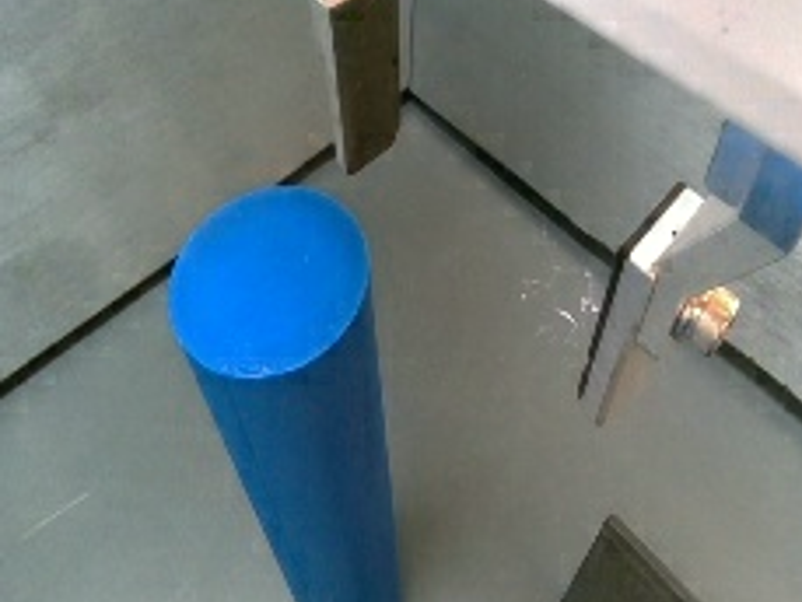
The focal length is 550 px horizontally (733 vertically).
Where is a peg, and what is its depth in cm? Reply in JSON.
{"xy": [302, 418], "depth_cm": 11.9}
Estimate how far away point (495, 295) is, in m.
0.311
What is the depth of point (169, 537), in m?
0.244
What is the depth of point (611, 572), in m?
0.208
